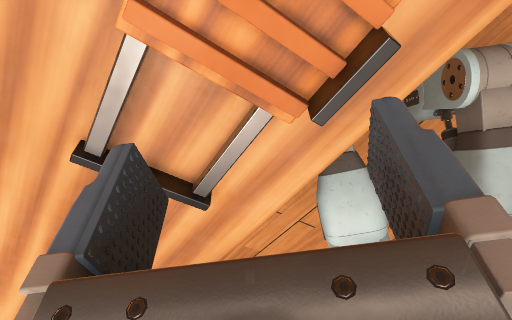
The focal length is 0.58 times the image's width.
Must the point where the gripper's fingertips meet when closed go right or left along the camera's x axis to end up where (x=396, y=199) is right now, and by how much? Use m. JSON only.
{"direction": "right", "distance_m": 0.047}

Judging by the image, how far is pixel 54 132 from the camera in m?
0.382

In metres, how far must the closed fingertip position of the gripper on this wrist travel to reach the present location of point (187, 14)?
0.163

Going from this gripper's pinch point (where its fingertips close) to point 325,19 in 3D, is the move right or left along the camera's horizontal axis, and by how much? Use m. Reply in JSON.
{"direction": "right", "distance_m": 0.055}

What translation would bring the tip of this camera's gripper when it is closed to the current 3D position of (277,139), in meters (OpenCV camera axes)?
(0.028, -0.025, 0.265)

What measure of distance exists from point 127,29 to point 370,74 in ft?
0.652

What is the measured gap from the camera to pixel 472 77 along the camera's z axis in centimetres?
61.3

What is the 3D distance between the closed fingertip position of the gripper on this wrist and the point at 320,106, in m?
0.152

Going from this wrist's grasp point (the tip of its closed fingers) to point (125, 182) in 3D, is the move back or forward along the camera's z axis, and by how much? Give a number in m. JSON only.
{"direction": "back", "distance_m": 0.019}

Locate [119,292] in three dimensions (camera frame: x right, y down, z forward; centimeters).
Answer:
(-3.1, 3.0, 6.8)

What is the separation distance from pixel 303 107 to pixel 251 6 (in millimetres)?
100

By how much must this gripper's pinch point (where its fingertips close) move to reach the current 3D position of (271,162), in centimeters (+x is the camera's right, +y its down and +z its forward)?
(2.2, 0.5, 29.3)

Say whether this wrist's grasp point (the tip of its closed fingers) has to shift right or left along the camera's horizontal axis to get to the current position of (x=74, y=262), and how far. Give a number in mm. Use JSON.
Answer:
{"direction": "left", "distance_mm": 52}

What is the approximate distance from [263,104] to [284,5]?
0.090 meters

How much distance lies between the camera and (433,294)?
55 millimetres

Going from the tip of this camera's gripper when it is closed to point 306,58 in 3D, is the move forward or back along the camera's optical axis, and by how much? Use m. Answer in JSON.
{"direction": "forward", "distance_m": 0.119}

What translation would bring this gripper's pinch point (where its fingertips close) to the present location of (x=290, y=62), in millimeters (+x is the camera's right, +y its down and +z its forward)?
(30, -84, 134)

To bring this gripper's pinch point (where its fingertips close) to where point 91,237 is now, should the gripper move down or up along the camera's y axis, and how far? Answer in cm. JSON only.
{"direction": "down", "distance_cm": 2.5}

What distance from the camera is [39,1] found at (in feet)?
0.917

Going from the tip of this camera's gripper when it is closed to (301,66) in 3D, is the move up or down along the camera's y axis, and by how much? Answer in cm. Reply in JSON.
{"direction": "up", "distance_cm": 8.1}
